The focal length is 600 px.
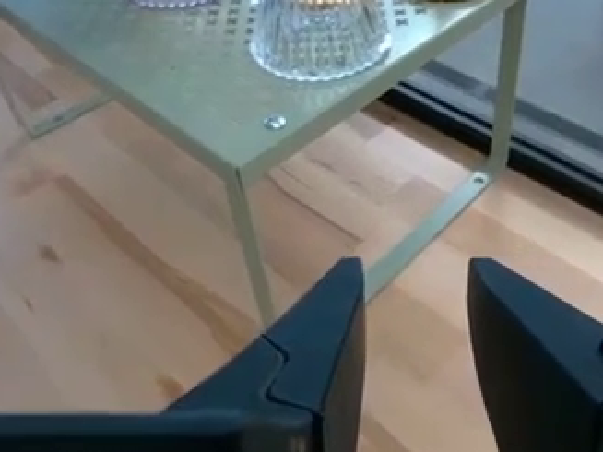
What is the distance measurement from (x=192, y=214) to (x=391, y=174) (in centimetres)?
14.8

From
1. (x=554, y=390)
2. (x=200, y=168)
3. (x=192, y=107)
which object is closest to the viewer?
(x=554, y=390)

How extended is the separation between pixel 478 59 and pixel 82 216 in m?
1.839

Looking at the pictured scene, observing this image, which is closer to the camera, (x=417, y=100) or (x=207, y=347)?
(x=207, y=347)

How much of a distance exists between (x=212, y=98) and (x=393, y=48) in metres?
0.092

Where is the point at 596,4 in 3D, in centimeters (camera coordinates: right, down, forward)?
(117.1, -87.8, 220.5)

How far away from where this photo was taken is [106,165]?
48.3 centimetres

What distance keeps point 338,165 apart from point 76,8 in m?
0.206

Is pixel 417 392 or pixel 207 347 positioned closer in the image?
pixel 417 392

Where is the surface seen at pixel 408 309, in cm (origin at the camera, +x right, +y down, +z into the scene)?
(6.6, 5.0, 36.5)

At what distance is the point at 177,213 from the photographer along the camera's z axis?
440mm

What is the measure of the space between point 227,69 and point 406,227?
0.179 m

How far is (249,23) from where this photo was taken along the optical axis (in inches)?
12.50

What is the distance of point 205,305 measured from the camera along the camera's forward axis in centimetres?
38.3

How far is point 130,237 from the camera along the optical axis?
42.9 centimetres

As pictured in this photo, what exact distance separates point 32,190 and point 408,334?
30.2 centimetres

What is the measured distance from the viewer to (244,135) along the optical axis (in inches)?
9.92

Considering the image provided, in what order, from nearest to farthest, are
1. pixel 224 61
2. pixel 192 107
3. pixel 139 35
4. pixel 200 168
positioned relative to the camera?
1. pixel 192 107
2. pixel 224 61
3. pixel 139 35
4. pixel 200 168

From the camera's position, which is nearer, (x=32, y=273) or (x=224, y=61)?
(x=224, y=61)

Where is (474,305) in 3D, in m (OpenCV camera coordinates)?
(0.029, 0.013, 0.098)

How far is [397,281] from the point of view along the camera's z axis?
0.380 m

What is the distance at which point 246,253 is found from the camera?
28.3 centimetres

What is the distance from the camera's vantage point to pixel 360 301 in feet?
0.286
